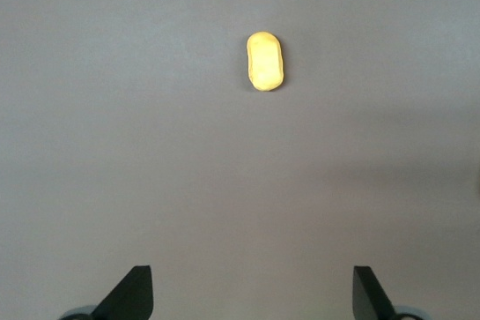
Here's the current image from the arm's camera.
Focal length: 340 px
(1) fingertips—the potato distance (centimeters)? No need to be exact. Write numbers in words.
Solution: Forty-two centimetres
